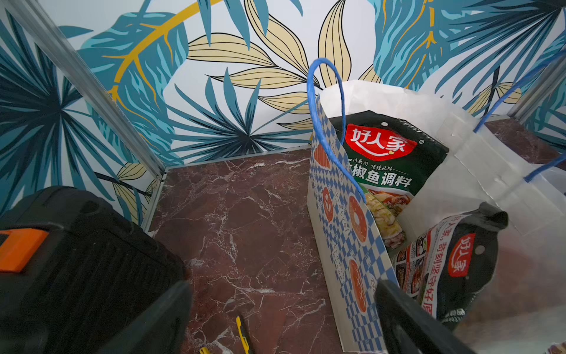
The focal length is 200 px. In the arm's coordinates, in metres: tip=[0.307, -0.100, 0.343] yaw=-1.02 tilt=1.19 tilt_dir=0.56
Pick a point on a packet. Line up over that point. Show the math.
Packet: at (445, 266)
Going straight down, the gripper lands at: (290, 341)
Gap right in the image ≈ 0.164 m
Gap up in the image ≈ 0.044 m
Image right, in the arm's axes = (cos(yaw), sin(yaw)) = (cos(-1.02), sin(-1.02)) = (0.523, -0.852)
Image up, in the arm's axes = (-sin(yaw), cos(yaw)) = (0.852, 0.523)
Move = gap right · image right + gap up · image up = 0.164 · (0.523, -0.852) + 0.044 · (0.852, 0.523) = (0.123, -0.117) m
Target = tip + move = (0.307, -0.100) + (0.123, -0.117) = (0.430, -0.217) m
Length of the move = √(0.123² + (-0.117)²) = 0.170 m
Already lined up (within 0.02 m)? 0.170 ≥ 0.02, so no
